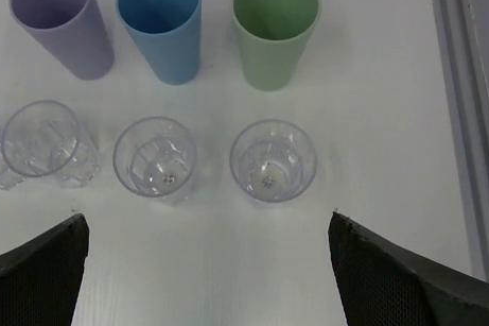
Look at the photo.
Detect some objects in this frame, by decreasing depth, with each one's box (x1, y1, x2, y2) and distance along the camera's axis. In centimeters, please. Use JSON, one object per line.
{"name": "clear drinking glass", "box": [112, 117, 197, 203], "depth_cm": 49.2}
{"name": "clear drinking glass", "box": [229, 120, 317, 203], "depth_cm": 48.6}
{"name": "clear drinking glass", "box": [1, 100, 100, 187], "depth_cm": 47.9}

